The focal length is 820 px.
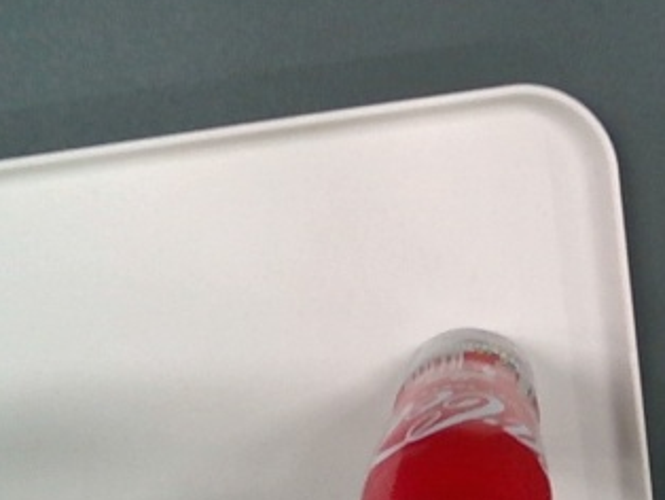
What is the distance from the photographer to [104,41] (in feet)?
1.07

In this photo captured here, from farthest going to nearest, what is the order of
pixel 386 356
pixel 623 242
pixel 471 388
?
pixel 386 356 → pixel 623 242 → pixel 471 388

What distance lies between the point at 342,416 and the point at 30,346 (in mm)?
126

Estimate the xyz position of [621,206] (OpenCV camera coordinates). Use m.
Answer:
(0.107, -0.017, 0.293)

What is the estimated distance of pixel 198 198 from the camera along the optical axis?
32.7cm

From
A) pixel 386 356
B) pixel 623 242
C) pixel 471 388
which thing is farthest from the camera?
pixel 386 356

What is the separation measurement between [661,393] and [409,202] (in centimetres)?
12.5

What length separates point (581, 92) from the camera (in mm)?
298

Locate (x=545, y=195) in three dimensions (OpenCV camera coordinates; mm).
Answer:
(80, -21, 302)

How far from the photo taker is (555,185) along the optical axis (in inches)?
11.85

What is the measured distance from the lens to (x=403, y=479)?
0.20 m

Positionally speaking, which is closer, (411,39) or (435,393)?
(435,393)

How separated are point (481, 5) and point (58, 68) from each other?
0.16 metres

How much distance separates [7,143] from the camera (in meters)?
0.34

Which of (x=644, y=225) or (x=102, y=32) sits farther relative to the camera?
(x=102, y=32)

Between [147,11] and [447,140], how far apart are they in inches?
4.75

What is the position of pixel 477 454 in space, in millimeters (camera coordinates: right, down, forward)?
(37, 52, 202)

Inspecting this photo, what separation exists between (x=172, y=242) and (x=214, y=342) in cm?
4.2

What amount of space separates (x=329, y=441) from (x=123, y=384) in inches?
3.34

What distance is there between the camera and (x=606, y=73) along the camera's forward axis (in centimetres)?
29.6

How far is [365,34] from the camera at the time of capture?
1.017 ft

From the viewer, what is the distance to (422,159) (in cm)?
31.0

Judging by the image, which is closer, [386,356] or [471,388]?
[471,388]
